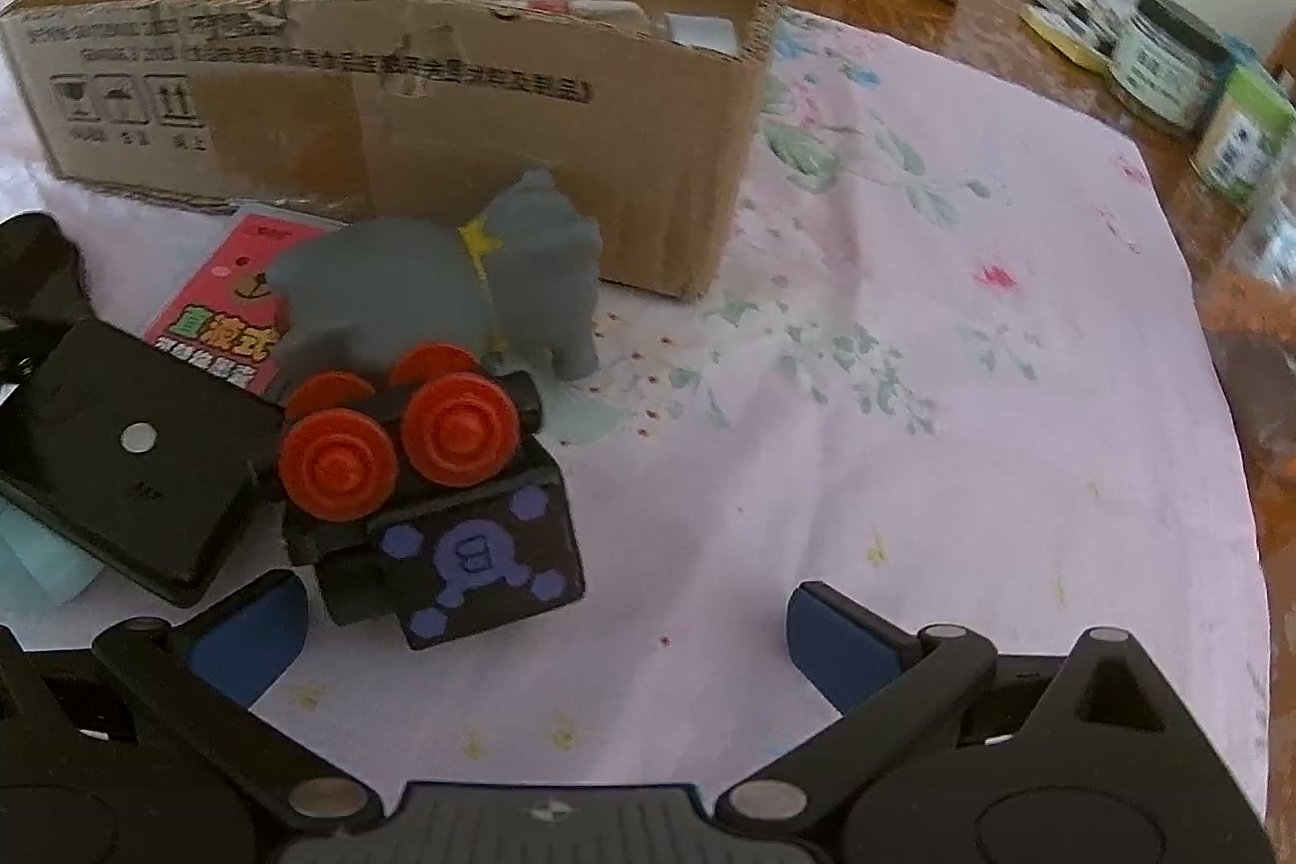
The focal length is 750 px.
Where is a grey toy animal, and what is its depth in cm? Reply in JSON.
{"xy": [372, 290], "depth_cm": 15.1}
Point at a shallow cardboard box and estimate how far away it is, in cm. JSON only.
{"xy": [255, 46], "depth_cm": 16.7}
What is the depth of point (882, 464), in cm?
17.4
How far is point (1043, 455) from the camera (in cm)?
17.7
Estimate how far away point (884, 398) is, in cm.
18.6
